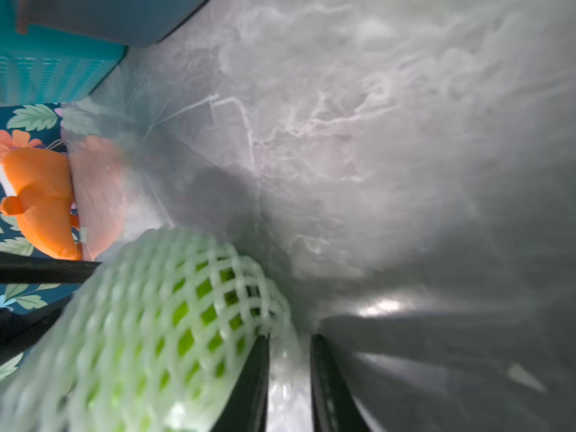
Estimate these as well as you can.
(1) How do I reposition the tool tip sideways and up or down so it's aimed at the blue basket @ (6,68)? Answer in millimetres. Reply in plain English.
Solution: Slide 204 millimetres to the left and 96 millimetres up.
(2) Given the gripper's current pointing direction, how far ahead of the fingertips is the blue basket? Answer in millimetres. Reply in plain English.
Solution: About 137 millimetres along the axis.
